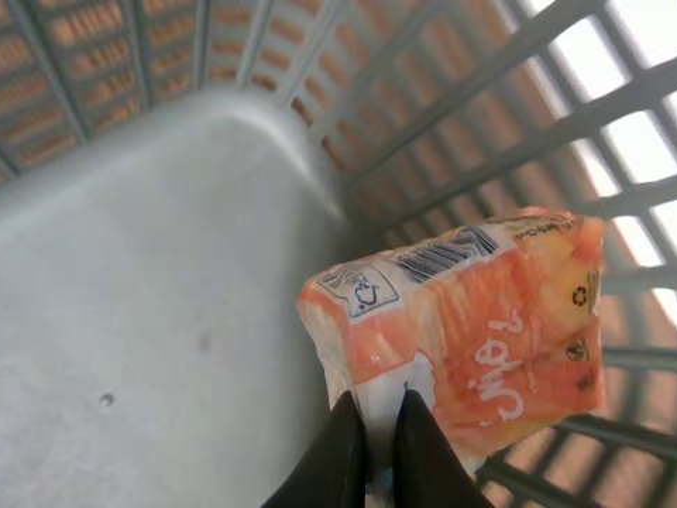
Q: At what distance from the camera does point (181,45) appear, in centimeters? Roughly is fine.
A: 25 centimeters
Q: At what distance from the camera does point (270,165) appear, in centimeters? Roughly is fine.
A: 30 centimeters
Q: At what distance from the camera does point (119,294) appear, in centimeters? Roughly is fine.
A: 26 centimeters
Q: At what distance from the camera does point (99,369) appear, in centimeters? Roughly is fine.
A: 26 centimeters
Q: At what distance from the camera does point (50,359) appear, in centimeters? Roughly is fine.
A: 25 centimeters
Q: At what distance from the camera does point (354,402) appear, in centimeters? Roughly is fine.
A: 9 centimeters
